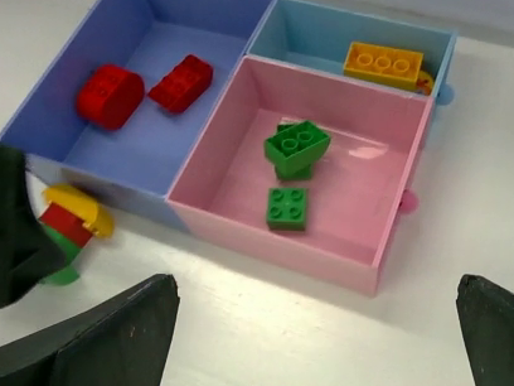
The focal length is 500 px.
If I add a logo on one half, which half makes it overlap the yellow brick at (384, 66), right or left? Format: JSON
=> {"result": "right"}
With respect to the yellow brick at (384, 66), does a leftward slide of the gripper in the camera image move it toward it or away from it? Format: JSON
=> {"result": "away from it"}
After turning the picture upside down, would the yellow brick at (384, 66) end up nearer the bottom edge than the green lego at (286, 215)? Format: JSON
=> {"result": "yes"}
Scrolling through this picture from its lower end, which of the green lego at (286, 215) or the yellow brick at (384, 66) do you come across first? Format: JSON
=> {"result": "the green lego"}
